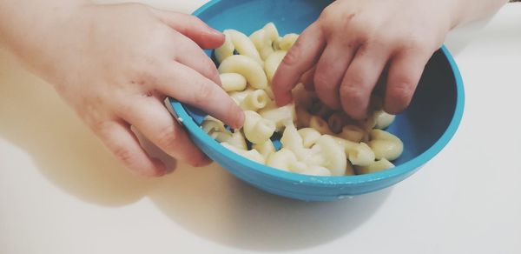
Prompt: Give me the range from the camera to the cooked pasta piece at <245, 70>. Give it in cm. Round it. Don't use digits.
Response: thirty-seven centimetres

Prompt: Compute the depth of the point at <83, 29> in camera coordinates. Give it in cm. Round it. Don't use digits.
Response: thirty-four centimetres

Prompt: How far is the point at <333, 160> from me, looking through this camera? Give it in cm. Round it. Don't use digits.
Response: thirty-four centimetres

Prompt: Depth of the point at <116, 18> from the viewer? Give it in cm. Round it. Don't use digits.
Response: thirty-four centimetres

